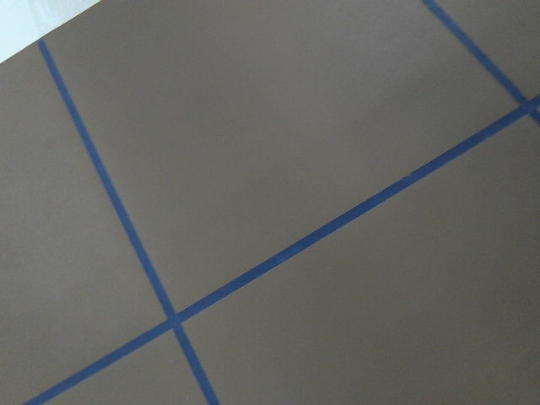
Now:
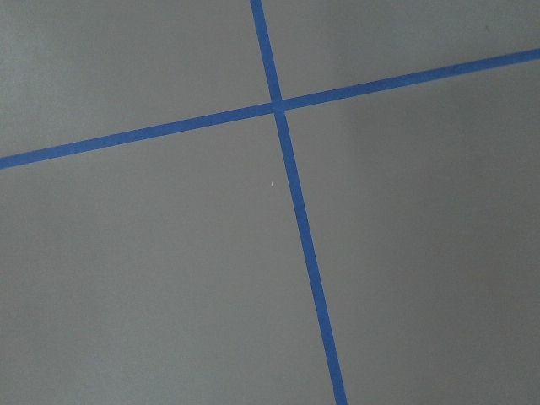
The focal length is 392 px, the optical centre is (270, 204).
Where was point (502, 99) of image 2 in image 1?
[375, 243]
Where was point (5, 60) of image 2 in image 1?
out of view
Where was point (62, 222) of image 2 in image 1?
out of view
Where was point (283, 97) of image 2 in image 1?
[177, 311]
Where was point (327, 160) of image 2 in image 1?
[232, 358]
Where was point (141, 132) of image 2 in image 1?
[66, 384]
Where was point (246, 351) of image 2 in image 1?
out of view
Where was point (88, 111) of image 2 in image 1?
[21, 379]
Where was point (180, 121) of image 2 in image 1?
[96, 362]
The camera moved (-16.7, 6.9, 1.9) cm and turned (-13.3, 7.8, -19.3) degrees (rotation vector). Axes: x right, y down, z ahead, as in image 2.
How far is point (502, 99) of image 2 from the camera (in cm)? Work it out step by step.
Match in image 1: (375, 243)
Lens distortion: small
Corrected for the turn = (375, 243) rotated by (13.3, -7.8, 19.3) degrees = (317, 176)
Disparity in x = 317 - 502 = -185 px
Pixels from centre = 317 - 270 = 47 px
Depth = (focal length * move right - pixels from centre * move ahead) / disparity = (392 * (-16.7) - 47 * 1.9) / (-185) = (-6546.4 - 89.3) / (-185) = -6635.7 / (-185) = 35.9 cm
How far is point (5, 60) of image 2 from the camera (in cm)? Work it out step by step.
Match in image 1: out of view, so can't triangulate
Depth: about 35.0 cm
